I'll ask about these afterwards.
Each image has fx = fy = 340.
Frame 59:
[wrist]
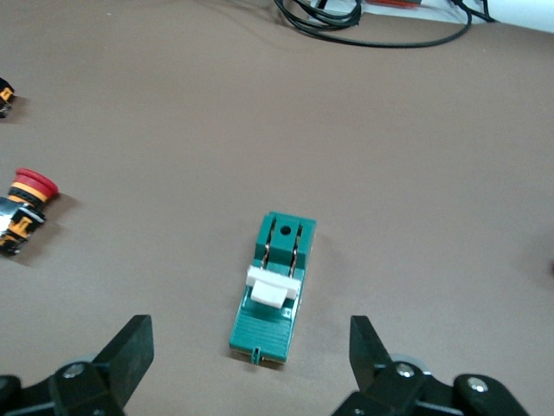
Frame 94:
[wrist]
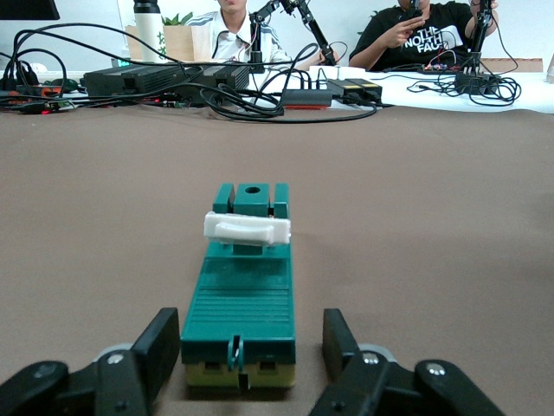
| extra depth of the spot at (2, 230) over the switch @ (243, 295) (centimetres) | 10.3 |
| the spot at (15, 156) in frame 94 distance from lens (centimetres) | 39.2 |
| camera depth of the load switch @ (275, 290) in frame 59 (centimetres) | 23.4 |
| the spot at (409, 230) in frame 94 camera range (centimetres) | 24.3 |
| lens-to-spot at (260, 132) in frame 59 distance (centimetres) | 38.9 |
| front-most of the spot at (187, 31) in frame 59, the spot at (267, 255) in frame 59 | spot at (267, 255) in frame 59 |
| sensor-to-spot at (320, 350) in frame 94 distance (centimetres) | 15.4 |
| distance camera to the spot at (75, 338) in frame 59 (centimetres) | 27.0 |
